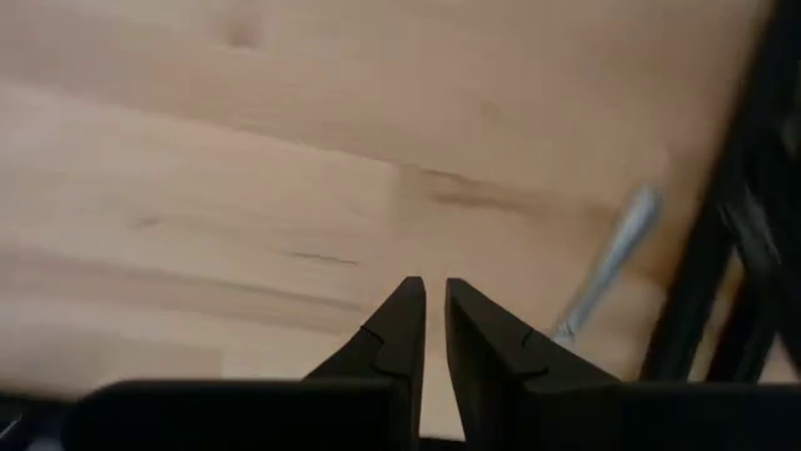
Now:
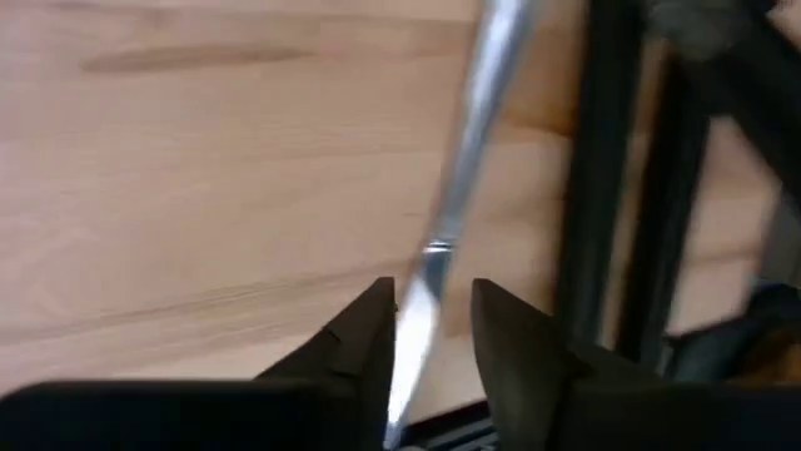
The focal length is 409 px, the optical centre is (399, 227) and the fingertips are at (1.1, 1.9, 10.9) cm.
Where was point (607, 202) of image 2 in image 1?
[693, 323]
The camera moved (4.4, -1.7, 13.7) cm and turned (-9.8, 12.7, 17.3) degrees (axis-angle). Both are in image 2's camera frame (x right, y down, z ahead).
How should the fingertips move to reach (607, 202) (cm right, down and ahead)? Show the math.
Same point in image 1: (693, 323)
Lens distortion: small, but the shift is too small to rely on once the turn is undone
Depth ~ 19.5 cm
Right of the camera = (x - centre x) * depth / focal length = (607 - 399) * 19.5 / 409 = 9.9 cm
Down from the camera = (y - centre y) * depth / focal length = (202 - 227) * 19.5 / 409 = -1.2 cm
Offset = (right, down, depth) - fingertips = (9.9, -1.2, 19.5) - (1.1, 1.9, 10.9) = (8.8, -3.1, 8.6) cm
Is that point where the fingertips would close? no
